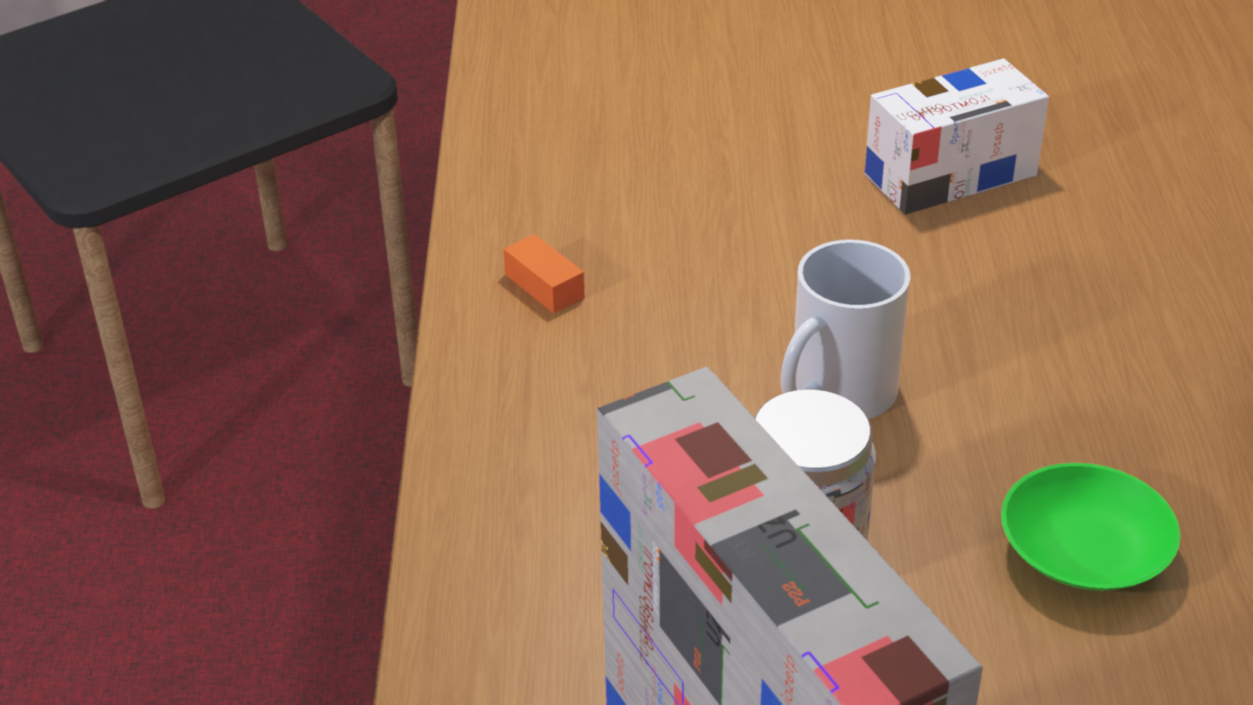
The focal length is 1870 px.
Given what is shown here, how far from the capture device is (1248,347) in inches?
52.46

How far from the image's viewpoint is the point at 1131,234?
4.714ft

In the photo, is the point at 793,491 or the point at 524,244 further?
the point at 524,244

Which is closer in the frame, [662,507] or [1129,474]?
[662,507]

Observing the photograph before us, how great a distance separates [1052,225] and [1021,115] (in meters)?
0.09

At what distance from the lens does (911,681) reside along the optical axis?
692mm

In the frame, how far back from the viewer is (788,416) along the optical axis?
3.654 feet

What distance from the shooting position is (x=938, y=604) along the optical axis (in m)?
1.15

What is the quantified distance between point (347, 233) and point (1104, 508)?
1.75 m

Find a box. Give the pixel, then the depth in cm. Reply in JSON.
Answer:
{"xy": [955, 135], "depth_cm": 143.2}

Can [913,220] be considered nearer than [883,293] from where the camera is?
No

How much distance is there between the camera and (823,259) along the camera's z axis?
4.172 feet

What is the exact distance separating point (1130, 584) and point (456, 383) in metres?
0.48

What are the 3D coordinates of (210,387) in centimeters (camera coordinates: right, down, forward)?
(-55.8, 4.7, 250.6)

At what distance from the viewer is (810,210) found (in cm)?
146.7

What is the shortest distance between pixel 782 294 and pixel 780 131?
220mm

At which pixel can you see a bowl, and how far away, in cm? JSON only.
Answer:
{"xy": [1090, 526], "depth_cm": 119.3}

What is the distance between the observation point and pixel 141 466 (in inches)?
90.00

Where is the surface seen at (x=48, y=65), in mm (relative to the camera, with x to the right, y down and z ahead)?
(-700, -348, 2264)
